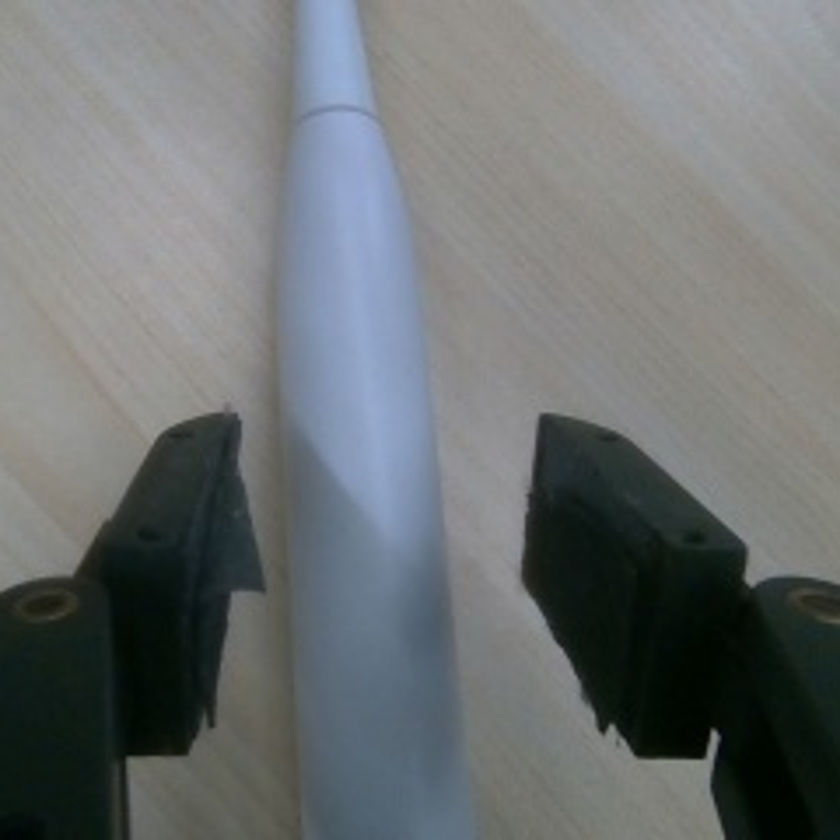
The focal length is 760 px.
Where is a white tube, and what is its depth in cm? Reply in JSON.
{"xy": [383, 778], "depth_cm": 11.1}
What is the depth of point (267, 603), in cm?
13.2
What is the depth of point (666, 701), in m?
0.073
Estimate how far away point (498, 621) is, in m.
0.136
